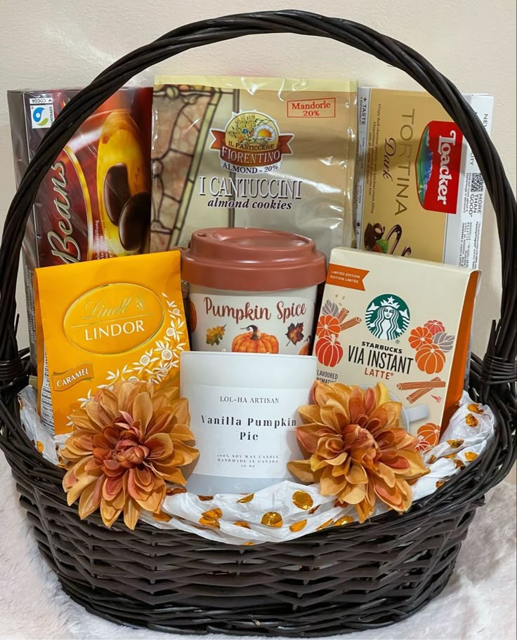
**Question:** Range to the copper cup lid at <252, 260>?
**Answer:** Maybe 68.1 cm.

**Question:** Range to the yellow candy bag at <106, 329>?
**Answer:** Maybe 70.1 cm.

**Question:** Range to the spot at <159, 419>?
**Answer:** Maybe 63.9 cm.

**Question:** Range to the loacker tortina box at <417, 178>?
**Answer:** Maybe 73.5 cm.

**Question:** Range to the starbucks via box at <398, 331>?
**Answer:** Maybe 70.6 cm.

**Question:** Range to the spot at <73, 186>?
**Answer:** Maybe 72.6 cm.

